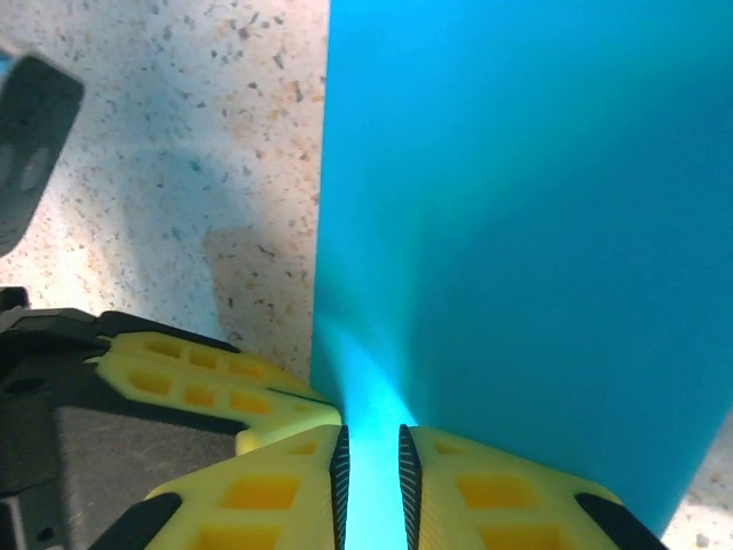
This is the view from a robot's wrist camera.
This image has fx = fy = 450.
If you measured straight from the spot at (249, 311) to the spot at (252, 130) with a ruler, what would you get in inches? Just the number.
2.1
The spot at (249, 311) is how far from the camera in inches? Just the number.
5.4
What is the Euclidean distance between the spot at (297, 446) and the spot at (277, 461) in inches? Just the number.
0.3
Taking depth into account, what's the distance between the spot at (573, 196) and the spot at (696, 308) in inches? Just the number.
1.0
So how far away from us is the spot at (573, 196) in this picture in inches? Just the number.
3.1
